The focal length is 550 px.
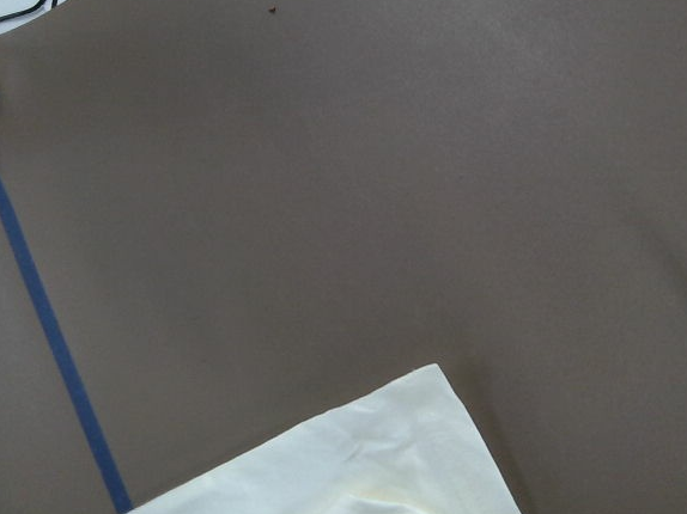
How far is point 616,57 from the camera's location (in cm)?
23.2

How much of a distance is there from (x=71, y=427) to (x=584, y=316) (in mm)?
264

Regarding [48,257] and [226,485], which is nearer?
[226,485]

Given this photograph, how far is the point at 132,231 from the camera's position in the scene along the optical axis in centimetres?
29.7

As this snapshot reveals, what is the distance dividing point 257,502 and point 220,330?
0.084 m

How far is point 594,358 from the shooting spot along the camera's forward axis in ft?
0.745

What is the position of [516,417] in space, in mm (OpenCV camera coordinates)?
(74, 69, 234)

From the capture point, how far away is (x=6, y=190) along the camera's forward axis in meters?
0.323

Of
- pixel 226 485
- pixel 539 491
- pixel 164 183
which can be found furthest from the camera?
pixel 164 183

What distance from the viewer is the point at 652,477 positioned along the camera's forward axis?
217 mm

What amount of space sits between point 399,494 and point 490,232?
0.123 meters

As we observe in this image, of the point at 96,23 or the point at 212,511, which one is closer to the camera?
the point at 212,511

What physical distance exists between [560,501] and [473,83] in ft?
0.606

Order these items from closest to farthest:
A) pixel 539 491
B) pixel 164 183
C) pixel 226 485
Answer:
pixel 539 491, pixel 226 485, pixel 164 183

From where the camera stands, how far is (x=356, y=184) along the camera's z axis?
26.3 centimetres

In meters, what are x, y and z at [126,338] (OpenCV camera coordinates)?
(-0.114, 0.043, 0.293)

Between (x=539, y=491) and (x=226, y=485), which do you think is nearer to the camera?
(x=539, y=491)

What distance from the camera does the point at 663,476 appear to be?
21.6cm

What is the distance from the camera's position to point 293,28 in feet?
0.910

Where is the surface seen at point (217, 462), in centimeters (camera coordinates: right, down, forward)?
(-6.2, 10.1, 27.4)

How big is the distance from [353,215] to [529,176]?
3.20 inches

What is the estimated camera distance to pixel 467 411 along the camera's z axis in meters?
0.240
